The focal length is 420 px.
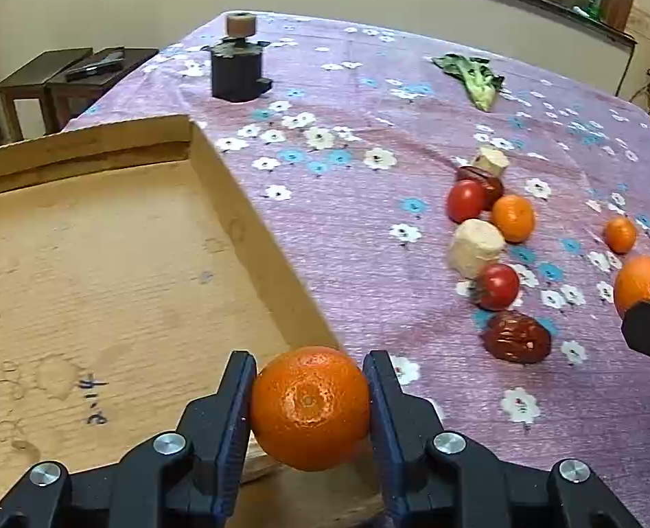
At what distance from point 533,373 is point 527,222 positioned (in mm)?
122

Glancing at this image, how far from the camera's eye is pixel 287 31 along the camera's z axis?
0.631m

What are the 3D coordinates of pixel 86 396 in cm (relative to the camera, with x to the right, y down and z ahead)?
(-11.3, 6.4, 17.2)

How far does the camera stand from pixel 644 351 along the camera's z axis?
118 mm

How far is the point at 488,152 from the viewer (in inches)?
14.21

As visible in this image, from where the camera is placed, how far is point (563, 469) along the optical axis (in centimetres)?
6.8

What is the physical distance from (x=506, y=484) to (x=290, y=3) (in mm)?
1465

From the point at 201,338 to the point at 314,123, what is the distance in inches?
10.44

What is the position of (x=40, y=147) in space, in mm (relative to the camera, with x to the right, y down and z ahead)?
(-214, -87, 259)

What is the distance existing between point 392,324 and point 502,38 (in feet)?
4.500

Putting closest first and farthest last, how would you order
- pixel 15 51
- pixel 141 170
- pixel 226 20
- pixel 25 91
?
pixel 141 170 < pixel 226 20 < pixel 25 91 < pixel 15 51

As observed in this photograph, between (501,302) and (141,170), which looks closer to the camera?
(501,302)

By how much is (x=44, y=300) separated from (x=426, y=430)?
0.713 ft

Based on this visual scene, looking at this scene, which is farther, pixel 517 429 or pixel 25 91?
pixel 25 91

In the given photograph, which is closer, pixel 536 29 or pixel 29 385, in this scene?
pixel 29 385

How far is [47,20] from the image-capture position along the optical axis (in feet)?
4.054

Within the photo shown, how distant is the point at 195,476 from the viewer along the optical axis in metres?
0.073

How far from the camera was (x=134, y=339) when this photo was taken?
202mm

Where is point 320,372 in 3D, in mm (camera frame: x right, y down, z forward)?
(-1, 27, 105)

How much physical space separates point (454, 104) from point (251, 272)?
0.376 meters

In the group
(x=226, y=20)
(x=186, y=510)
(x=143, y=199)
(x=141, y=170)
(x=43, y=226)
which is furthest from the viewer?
(x=226, y=20)

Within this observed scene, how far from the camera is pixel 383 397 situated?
3.89 inches

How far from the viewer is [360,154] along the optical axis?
14.42 inches
